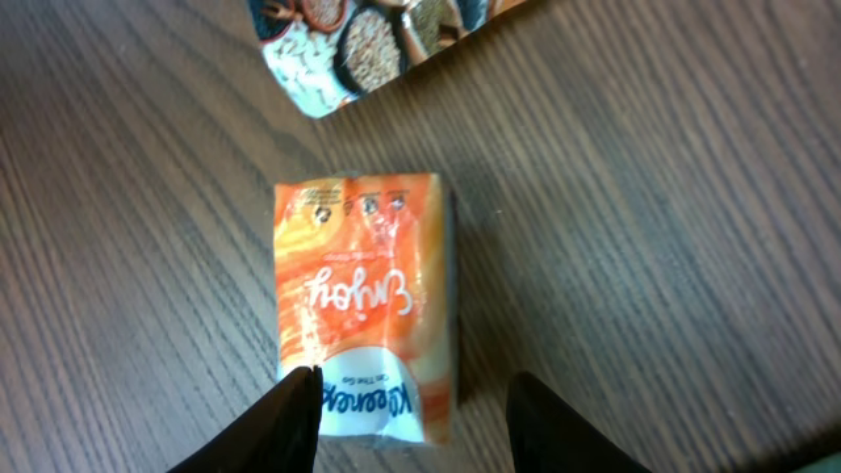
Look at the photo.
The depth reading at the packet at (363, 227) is twelve centimetres.
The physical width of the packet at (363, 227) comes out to five centimetres.
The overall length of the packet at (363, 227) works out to eight centimetres.
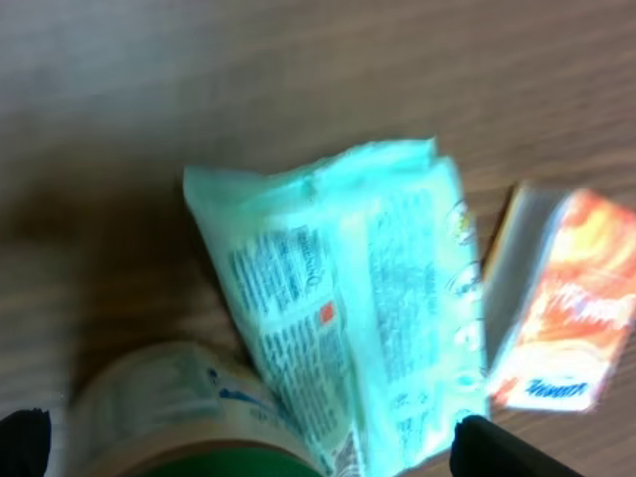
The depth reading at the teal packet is thirteen centimetres.
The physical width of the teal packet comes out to seven centimetres.
